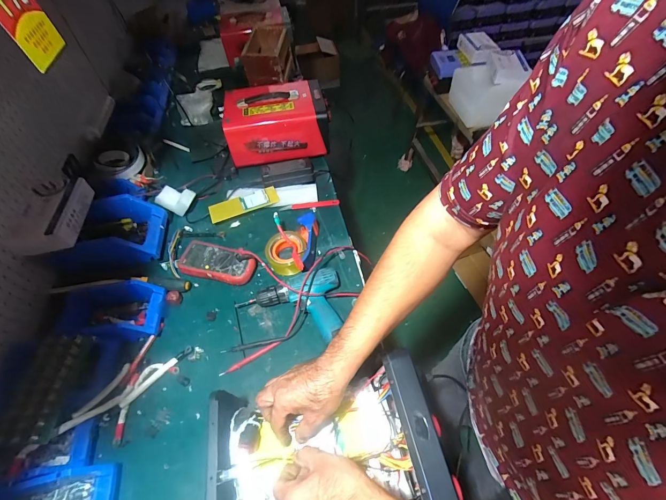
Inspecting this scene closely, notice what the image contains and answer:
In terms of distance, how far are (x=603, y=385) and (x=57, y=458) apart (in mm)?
769

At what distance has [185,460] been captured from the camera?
0.558m

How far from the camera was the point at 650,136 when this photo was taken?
6.51 inches

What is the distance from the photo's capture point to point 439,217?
1.199 feet

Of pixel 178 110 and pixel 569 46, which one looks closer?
pixel 569 46

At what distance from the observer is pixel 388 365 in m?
0.488

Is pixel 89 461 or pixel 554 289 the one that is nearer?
pixel 554 289

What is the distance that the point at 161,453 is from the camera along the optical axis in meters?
0.564

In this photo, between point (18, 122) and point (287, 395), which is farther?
point (18, 122)

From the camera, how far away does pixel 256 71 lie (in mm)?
1061

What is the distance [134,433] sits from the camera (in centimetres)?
58.3

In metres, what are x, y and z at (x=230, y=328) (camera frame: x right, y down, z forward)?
(-0.225, 0.171, 0.698)

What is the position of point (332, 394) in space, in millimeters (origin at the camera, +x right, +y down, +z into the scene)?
(-1, 188, 414)

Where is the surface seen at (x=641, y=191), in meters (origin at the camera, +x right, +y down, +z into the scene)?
(0.161, -0.031, 0.166)

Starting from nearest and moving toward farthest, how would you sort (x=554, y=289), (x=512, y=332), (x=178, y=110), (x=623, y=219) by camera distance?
(x=623, y=219) → (x=554, y=289) → (x=512, y=332) → (x=178, y=110)

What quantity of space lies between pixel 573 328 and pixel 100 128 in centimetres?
122.1

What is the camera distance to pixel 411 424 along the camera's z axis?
0.439m

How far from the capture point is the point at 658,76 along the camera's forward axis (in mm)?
160

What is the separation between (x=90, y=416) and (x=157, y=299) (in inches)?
9.37

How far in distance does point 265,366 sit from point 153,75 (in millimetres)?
1174

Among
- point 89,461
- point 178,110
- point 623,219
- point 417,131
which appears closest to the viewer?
point 623,219

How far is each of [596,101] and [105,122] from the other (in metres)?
1.216

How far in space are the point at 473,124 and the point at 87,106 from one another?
1358 millimetres
